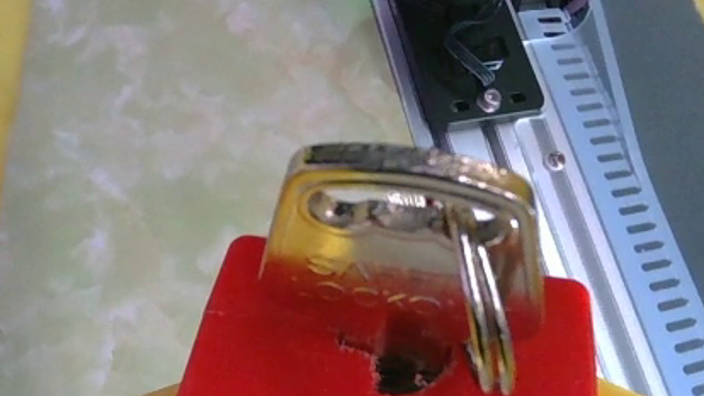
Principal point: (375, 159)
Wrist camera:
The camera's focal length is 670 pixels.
(1) Along the camera axes (x right, y up, z backward), how far is the small silvery metal key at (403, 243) from the camera in each direction? Give signed values in centimetres.
Solution: (0.3, -0.8, -6.1)
